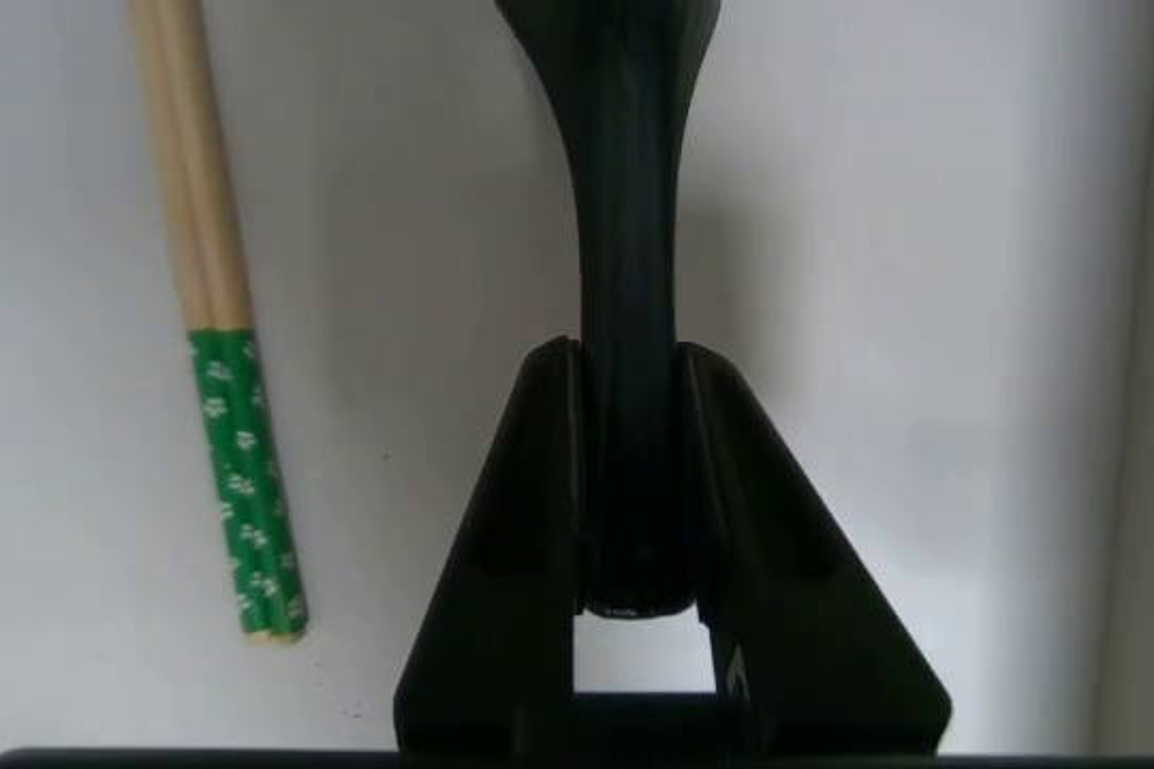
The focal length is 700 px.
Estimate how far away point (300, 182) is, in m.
0.166
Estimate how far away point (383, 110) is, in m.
0.162
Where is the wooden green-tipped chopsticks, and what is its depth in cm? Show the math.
Position in the image: (214, 319)
Edges: (183, 325), (251, 313)
Apparent size = √((251 - 183)² + (325 - 313)²) = 69 px
Actual size ≈ 1.6 cm
Depth = focal length × actual size / apparent size = 700 × 1.6 / 69 = 16.2 cm
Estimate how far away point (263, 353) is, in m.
0.173
